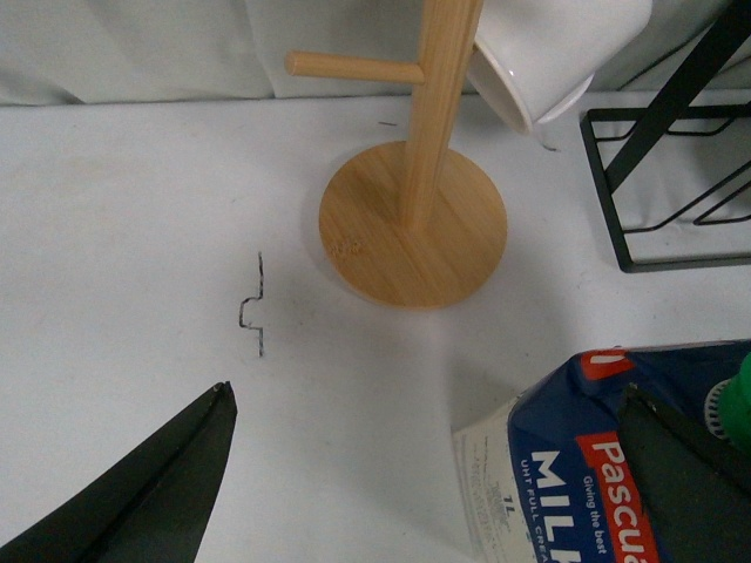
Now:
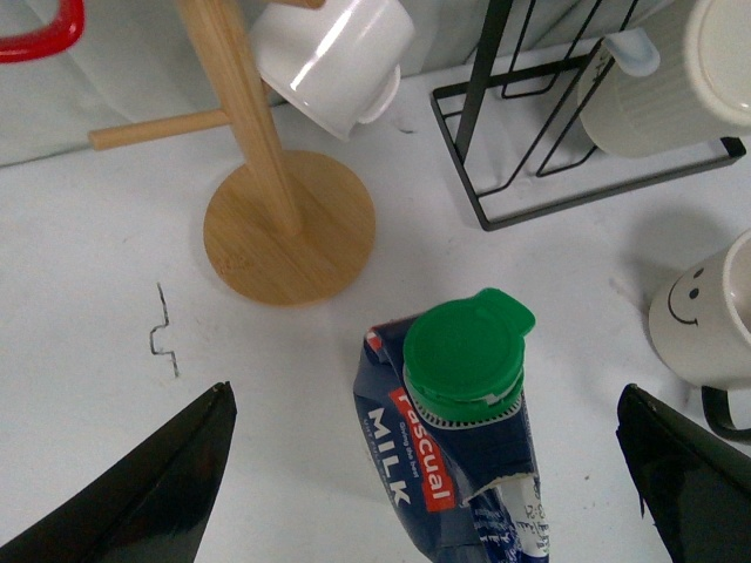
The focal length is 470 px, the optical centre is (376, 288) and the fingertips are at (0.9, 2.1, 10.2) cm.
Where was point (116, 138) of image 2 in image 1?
[313, 66]
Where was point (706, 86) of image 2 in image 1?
out of view
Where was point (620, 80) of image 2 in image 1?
out of view
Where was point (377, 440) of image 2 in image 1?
[539, 490]
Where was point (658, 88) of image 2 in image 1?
out of view
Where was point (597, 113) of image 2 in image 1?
out of view
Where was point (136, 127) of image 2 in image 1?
[334, 59]
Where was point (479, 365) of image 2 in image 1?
out of view
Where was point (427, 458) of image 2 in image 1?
[626, 532]
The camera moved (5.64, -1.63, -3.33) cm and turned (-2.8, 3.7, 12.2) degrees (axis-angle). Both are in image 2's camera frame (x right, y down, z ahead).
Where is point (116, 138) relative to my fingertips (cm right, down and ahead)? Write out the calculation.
Same point in image 1: (313, 66)
Lens distortion: small
Corrected for the turn = (313, 66) rotated by (2.8, -3.7, -12.2) degrees = (230, 56)
Shift in x = 230 - 116 = 114 px
Pixels from centre = 230 - 376 = -146 px
Depth = (focal length × move right - pixels from centre × move ahead) / shift = (470 × 5.64 - (-146) × (-3.33)) / 114 = (2650.8 - 486.18) / 114 = 2164.62 / 114 = 19.0 cm
Right of the camera ≈ -10.7 cm
Down from the camera ≈ -6.1 cm
Offset = (right, down, depth) - fingertips = (-10.7, -6.1, 19.0) - (0.9, 2.1, 10.2) = (-11.6, -8.2, 8.8) cm
If I closed now, would that point be between the fingertips? no
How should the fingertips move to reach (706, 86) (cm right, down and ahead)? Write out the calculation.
Same point in image 1: out of view, so can't triangulate
Depth by eye ≈ 21.8 cm
Right of the camera ≈ 15.5 cm
Down from the camera ≈ -9.5 cm
Offset = (right, down, depth) - fingertips = (15.5, -9.5, 21.8) - (0.9, 2.1, 10.2) = (14.6, -11.6, 11.6) cm
If I closed now, would that point be between the fingertips? no
